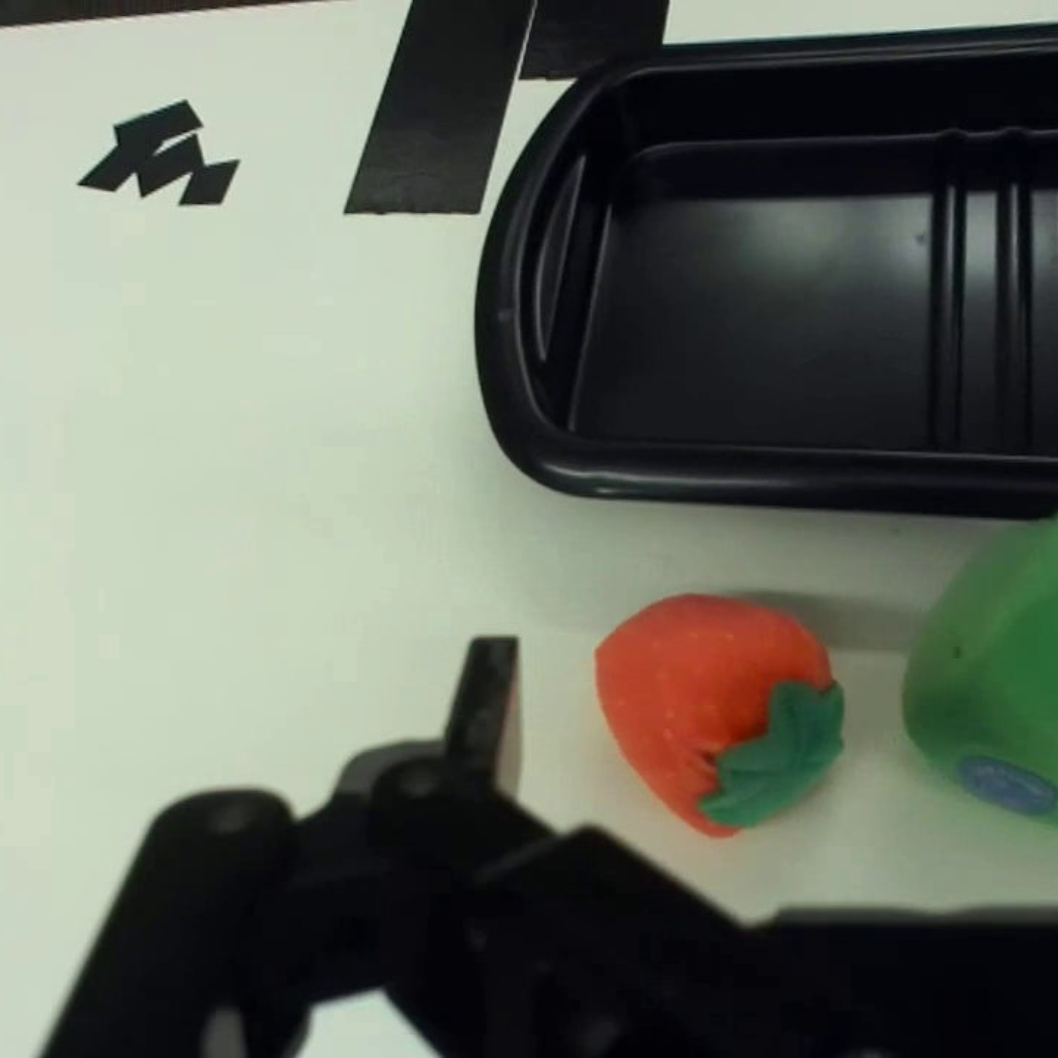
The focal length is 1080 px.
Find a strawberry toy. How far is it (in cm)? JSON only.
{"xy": [719, 692], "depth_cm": 22.1}
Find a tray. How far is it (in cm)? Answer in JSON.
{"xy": [980, 269], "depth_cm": 30.1}
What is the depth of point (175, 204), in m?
0.379
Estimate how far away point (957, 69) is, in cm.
30.4
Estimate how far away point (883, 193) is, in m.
0.318
